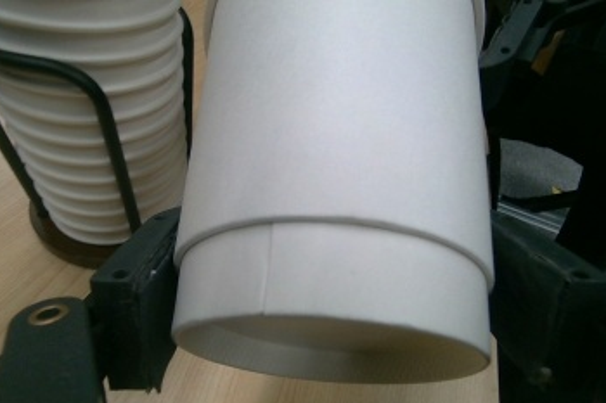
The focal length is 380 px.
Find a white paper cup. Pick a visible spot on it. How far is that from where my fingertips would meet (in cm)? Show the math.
Where the fingertips would meet: at (319, 232), depth ~ 11.4 cm
White paper cup: at (335, 248), depth ~ 5.6 cm
Forward = object depth - fingertip depth = 5.6 - 11.4 = -5.8 cm
Right of the fingertips ~ -0.3 cm
Down from the fingertips ~ -0.1 cm
Distance = sqrt(forward**2 + right**2 + down**2) = sqrt((-5.8)**2 + (-0.3)**2 + (-0.1)**2) = 5.8 cm
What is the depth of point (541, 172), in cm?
160.3
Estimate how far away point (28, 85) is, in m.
0.15
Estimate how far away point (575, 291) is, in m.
0.06
